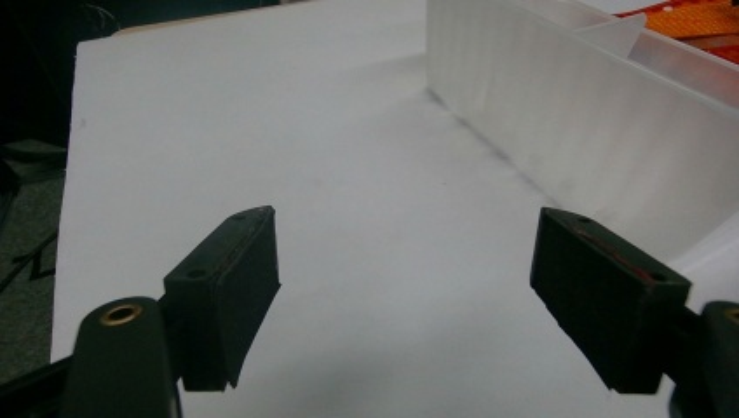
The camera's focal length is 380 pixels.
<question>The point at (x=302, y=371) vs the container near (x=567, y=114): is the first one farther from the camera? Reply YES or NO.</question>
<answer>NO</answer>
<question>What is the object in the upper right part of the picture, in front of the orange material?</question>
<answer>It is a translucent, whitish plastic container.</answer>
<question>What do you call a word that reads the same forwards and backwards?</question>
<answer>A palindrome</answer>
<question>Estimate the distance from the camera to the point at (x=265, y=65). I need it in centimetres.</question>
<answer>~35 centimetres</answer>
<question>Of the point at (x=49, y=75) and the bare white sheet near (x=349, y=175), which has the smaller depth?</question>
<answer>the bare white sheet near (x=349, y=175)</answer>
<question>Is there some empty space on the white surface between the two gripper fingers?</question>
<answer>Yes, the white surface between the gripper fingers is empty.</answer>
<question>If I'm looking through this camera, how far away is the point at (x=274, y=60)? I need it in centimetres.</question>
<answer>~36 centimetres</answer>
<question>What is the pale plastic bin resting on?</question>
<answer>The pale plastic bin is resting on a flat white surface.</answer>
